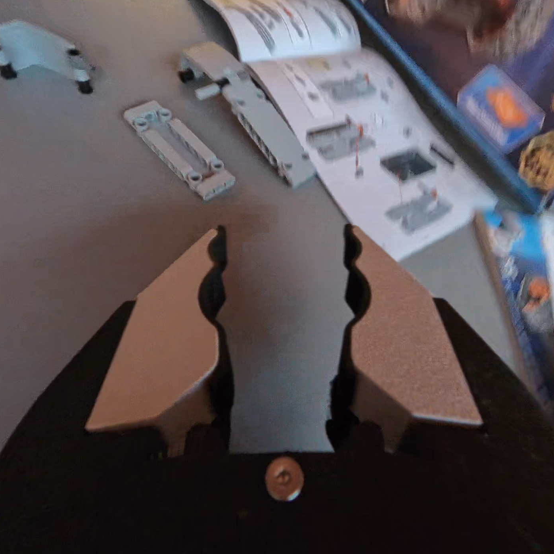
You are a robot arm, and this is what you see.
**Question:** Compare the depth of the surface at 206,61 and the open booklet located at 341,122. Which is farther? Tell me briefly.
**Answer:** The more distant is the open booklet located at 341,122.

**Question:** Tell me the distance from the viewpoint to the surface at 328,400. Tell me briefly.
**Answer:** 0.15 m from the camera.

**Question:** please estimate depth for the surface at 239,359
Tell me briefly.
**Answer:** Its depth is about 0.15 m.

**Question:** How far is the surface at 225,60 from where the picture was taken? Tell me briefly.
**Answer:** Depth: 0.19 m.

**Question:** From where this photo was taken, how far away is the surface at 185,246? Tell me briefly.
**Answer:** Approximately 0.17 m.

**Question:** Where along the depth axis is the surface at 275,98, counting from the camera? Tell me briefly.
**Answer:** Estimated at 0.22 m.

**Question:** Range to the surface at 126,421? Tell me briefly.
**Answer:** Close to 0.07 m.

